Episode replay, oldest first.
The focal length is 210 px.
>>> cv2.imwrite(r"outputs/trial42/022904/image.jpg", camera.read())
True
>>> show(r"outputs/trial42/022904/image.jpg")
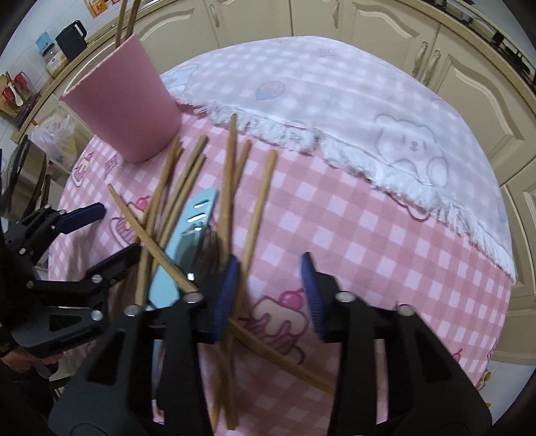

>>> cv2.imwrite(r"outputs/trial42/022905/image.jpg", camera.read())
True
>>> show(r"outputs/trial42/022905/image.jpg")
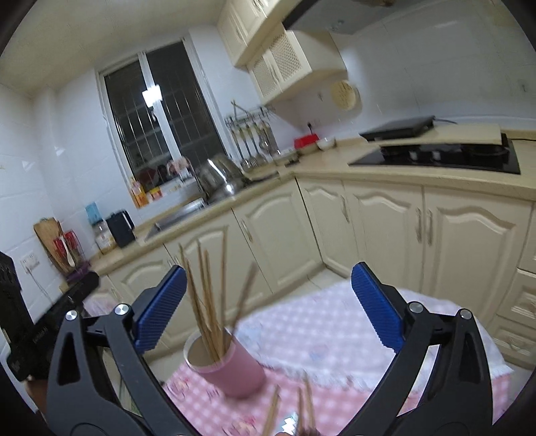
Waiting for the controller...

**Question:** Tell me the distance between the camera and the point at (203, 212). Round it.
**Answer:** 109 cm

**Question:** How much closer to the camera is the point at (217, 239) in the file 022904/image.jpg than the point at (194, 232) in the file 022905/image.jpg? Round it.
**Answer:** 92 cm

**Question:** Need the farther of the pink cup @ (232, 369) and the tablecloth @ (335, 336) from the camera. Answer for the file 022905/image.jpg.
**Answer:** The tablecloth

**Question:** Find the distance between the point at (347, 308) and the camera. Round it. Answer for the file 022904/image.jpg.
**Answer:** 7 cm

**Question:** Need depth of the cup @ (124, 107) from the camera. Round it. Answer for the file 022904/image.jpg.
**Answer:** 12 cm

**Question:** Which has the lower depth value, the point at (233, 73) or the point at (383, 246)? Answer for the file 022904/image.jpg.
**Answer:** The point at (383, 246)

